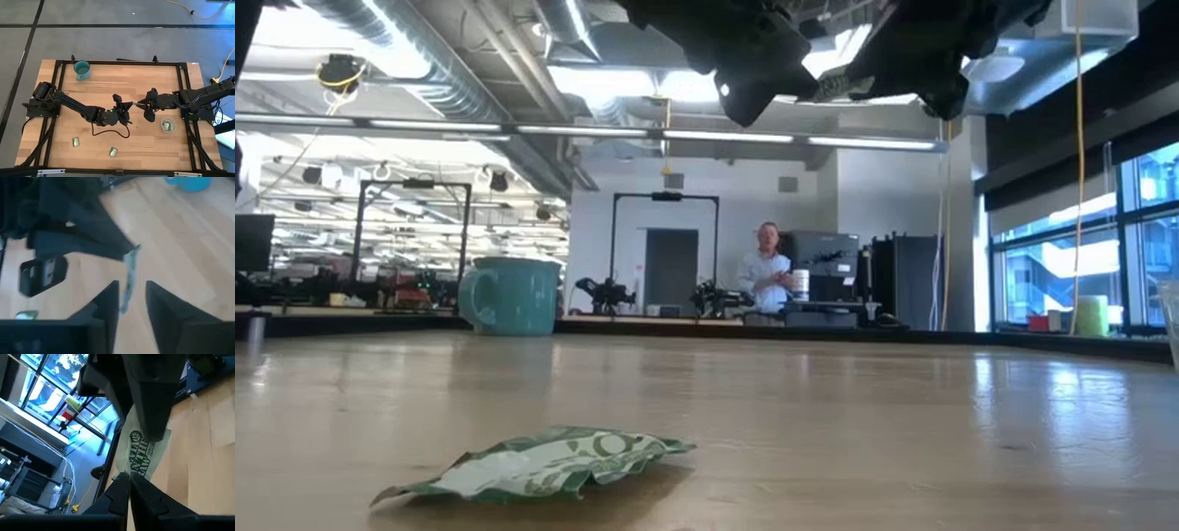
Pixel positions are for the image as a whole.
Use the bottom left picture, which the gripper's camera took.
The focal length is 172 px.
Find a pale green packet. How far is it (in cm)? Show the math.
Pixel: (142, 455)
Edge pixels: (119, 439), (163, 455)
Size in the image = √((163 - 119)² + (455 - 439)²) = 47 px
Real size ≈ 3.5 cm
Distance = focal length · real size / size in the image = 172 · 3.5 / 47 = 12.8 cm
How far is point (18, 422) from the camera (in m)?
4.325
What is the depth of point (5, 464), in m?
2.777
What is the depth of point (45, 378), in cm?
372.6
